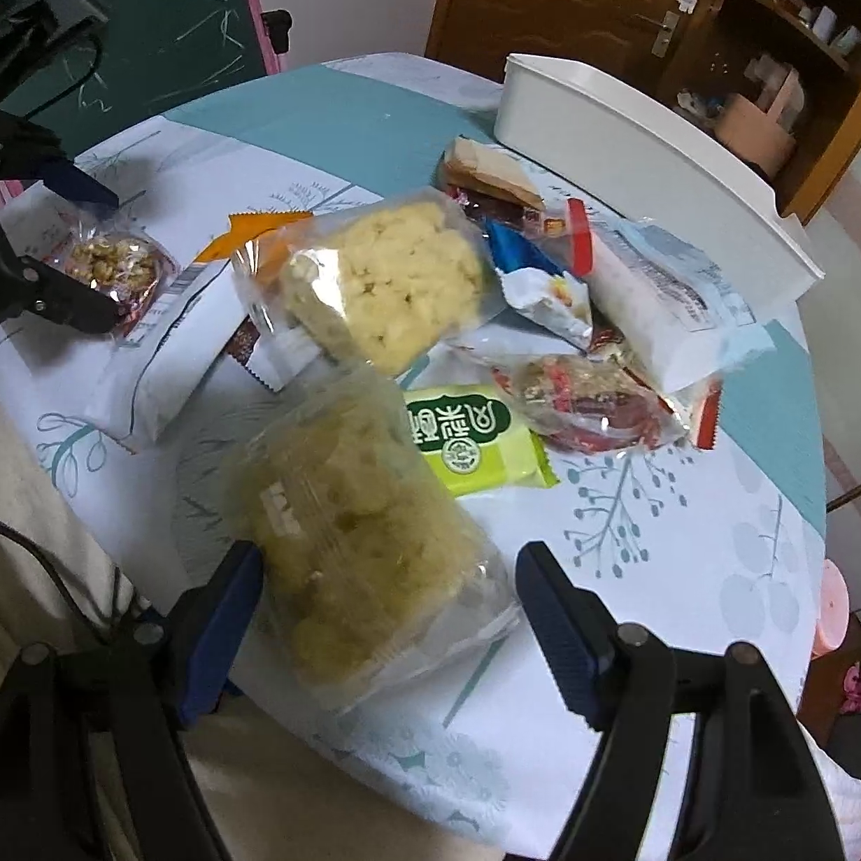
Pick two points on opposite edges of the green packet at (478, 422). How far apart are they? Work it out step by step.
Actual size: about 3.9 cm
Endpoints: (474, 384), (486, 491)
Size in pixels = sqrt((486 - 474)^2 + (491 - 384)^2) = 108 px
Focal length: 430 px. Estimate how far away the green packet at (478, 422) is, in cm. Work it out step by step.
Depth = focal length * actual size / size in pixels = 430 * 3.9 / 108 = 15.5 cm
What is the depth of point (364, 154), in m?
0.26
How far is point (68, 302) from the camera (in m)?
0.12
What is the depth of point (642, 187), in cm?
24.9
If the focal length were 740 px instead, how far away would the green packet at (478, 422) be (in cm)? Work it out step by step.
Depth = focal length * actual size / size in pixels = 740 * 3.9 / 108 = 26.7 cm
